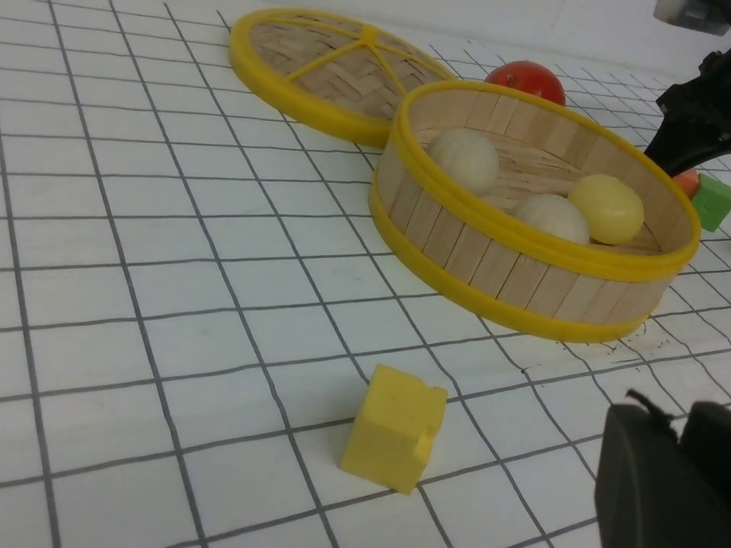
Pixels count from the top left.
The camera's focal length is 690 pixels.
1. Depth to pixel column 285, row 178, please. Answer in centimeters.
about 46.5 cm
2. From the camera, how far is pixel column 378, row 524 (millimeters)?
about 284 mm
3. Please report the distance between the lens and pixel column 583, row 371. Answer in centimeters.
about 39.7 cm
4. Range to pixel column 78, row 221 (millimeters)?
about 370 mm
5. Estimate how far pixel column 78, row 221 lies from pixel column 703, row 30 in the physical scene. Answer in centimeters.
about 46.5 cm
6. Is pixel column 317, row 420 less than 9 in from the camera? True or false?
false
